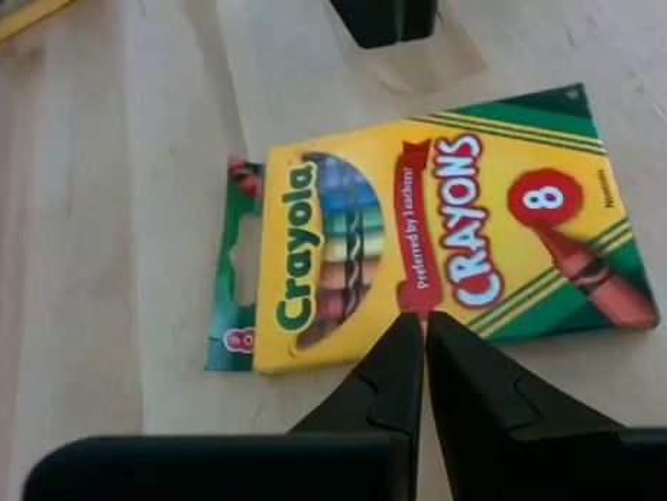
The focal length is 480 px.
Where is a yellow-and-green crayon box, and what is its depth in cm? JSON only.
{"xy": [444, 210], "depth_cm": 12.2}
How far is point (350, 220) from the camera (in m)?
0.131
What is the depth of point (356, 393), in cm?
6.9
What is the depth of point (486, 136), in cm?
12.7
